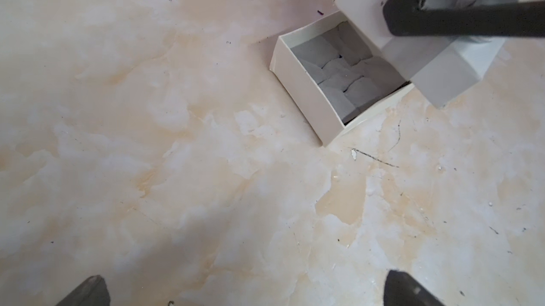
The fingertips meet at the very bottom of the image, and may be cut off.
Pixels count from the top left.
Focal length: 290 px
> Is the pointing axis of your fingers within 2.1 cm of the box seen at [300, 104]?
nope
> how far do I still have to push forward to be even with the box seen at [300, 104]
13.0 cm
